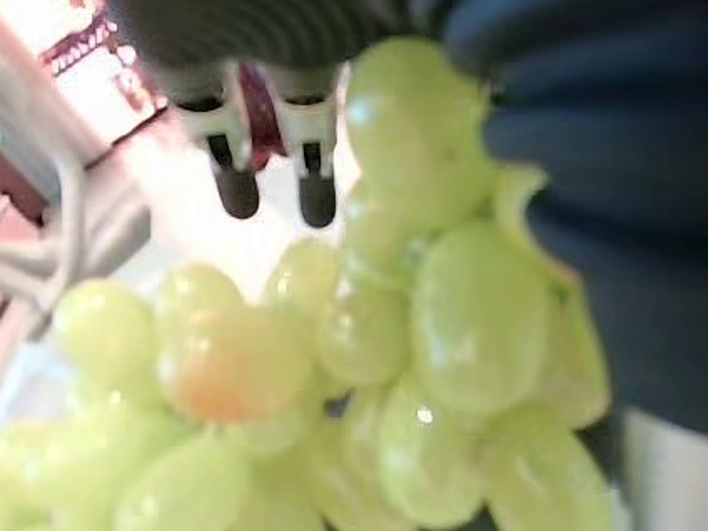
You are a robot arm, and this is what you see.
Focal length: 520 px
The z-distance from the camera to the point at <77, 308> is 11.0 centimetres.
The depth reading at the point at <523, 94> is 5.5 centimetres.
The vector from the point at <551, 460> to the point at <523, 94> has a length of 5.6 centimetres.
